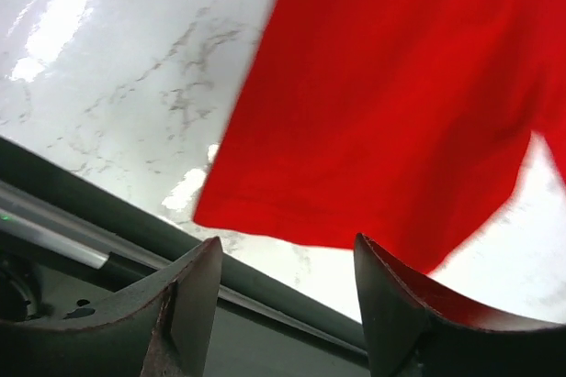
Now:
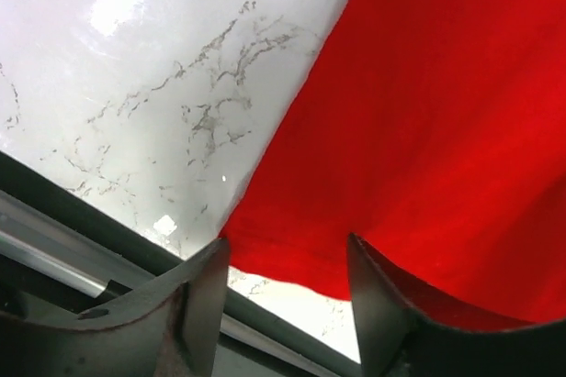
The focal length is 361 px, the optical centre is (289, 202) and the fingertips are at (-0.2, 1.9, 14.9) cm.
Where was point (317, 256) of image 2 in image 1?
[281, 208]
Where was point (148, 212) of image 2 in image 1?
[139, 184]
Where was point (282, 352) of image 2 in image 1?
[266, 311]
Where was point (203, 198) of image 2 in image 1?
[183, 167]
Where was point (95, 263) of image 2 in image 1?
[97, 239]
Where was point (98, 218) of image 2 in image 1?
[96, 200]
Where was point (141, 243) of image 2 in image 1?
[135, 214]
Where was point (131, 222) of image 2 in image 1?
[126, 194]
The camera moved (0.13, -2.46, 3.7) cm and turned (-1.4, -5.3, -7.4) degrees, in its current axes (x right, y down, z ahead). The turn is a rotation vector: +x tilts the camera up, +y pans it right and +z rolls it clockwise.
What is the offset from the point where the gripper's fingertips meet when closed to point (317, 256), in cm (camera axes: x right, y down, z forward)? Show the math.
In image 1: (281, 208)
Lens distortion: small
Without the rotation = (281, 208) rotated by (1.4, 5.3, 7.4) degrees = (314, 200)
Shift in y = 200 - 256 = -56 px
Pixels from centre = 200 - 202 = -2 px
Depth = (focal length * move down - pixels from centre * move ahead) / shift = (361 * (-2.46) - (-2) * 3.7) / (-56) = (-888.06 - (-7.4)) / (-56) = -880.66 / (-56) = 15.7 cm
Right of the camera = (x - centre x) * depth / focal length = (317 - 289) * 15.7 / 361 = 1.2 cm
Down from the camera = (y - centre y) * depth / focal length = (256 - 202) * 15.7 / 361 = 2.3 cm
From the fingertips = (right, down, depth) - fingertips = (1.2, 2.3, 15.7) - (-0.2, 1.9, 14.9) = (1.4, 0.4, 0.8) cm
Is that point where the fingertips would close? yes
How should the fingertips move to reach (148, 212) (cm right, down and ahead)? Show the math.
In image 1: (139, 184)
Lens distortion: small
Without the rotation = (139, 184) rotated by (1.4, 5.3, 7.4) degrees = (180, 159)
Shift in y = 159 - 212 = -53 px
Pixels from centre = 159 - 202 = -43 px
Depth = (focal length * move down - pixels from centre * move ahead) / shift = (361 * (-2.46) - (-43) * 3.7) / (-53) = (-888.06 - (-159.1)) / (-53) = -728.96 / (-53) = 13.8 cm
Right of the camera = (x - centre x) * depth / focal length = (148 - 289) * 13.8 / 361 = -5.4 cm
Down from the camera = (y - centre y) * depth / focal length = (212 - 202) * 13.8 / 361 = 0.4 cm
From the fingertips = (right, down, depth) - fingertips = (-5.4, 0.4, 13.8) - (-0.2, 1.9, 14.9) = (-5.2, -1.5, -1.1) cm
Is that point where the fingertips would close? no
